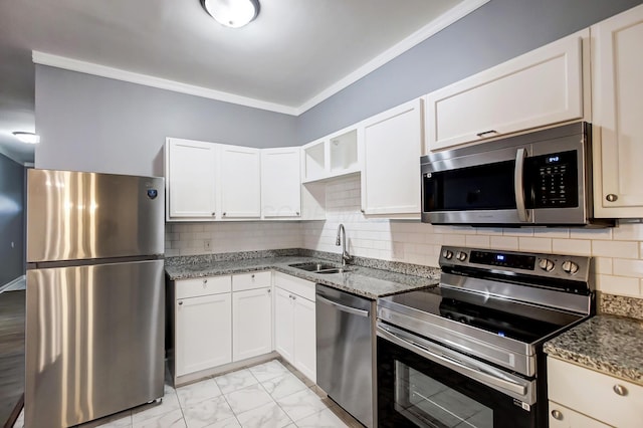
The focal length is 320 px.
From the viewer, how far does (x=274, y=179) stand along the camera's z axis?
10.8 feet

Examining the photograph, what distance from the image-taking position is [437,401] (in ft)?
4.89

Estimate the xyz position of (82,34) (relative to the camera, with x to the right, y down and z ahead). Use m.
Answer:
(-1.76, -1.32, 2.32)

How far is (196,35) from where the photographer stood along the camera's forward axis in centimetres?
233

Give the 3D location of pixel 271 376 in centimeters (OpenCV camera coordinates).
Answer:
(-43, 141, 275)

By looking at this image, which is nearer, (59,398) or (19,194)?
(59,398)

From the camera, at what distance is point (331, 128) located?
3.35m

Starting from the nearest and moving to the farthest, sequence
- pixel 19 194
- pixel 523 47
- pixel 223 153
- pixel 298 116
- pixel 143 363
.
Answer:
pixel 523 47 < pixel 143 363 < pixel 223 153 < pixel 298 116 < pixel 19 194

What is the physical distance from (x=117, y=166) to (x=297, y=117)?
206cm

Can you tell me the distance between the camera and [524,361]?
3.74 ft

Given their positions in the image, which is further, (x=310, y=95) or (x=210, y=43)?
(x=310, y=95)

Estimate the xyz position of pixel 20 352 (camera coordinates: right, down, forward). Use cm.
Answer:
(-317, 146, 332)

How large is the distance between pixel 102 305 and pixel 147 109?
1.85 meters

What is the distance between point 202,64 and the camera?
278 centimetres

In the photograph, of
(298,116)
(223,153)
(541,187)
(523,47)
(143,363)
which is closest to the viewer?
(541,187)

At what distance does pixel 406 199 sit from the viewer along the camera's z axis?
2.10m

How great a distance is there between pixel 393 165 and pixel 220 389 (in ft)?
7.29

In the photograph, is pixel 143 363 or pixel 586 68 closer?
pixel 586 68

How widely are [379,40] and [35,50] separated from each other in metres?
2.75

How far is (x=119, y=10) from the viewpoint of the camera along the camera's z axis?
205 centimetres

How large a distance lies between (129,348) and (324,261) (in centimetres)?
183

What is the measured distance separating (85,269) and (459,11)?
3004 mm

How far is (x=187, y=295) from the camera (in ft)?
8.46
